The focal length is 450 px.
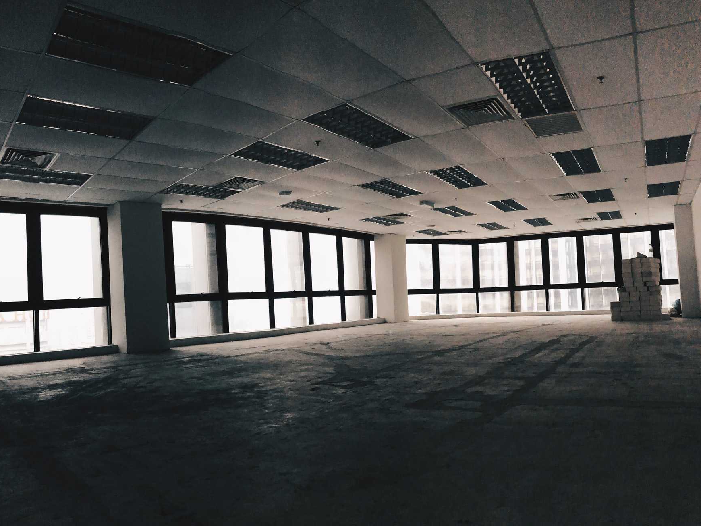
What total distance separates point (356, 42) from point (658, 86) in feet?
10.3

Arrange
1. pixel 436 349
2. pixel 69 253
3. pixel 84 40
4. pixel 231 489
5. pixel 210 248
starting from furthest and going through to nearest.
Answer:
1. pixel 210 248
2. pixel 69 253
3. pixel 436 349
4. pixel 84 40
5. pixel 231 489

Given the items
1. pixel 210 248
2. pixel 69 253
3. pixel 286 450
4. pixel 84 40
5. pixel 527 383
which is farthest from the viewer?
pixel 210 248

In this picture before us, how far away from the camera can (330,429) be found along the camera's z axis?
9.75 feet

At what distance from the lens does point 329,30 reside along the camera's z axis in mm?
3452

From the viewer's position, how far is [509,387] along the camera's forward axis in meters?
4.09

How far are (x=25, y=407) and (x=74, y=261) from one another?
18.1 ft

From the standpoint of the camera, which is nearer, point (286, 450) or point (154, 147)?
point (286, 450)

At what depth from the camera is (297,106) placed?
4748mm

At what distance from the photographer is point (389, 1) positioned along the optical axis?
10.3ft

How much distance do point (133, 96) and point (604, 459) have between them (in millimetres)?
4740

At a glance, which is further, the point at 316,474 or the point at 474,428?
the point at 474,428

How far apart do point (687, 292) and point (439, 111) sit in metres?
9.82

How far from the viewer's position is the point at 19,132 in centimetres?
506

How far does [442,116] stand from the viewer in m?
5.19

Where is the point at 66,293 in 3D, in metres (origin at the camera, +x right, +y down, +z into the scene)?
(-5.48, 0.59, 8.67)

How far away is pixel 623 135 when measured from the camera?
19.5 feet

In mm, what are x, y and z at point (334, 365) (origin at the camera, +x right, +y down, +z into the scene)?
(-212, 1352, 5971)

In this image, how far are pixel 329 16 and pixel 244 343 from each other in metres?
7.56

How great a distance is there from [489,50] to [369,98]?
4.22ft

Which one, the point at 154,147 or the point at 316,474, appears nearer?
the point at 316,474

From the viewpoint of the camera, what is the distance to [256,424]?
3206mm

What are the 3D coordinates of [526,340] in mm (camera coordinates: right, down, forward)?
(3094, 1367, 7983)
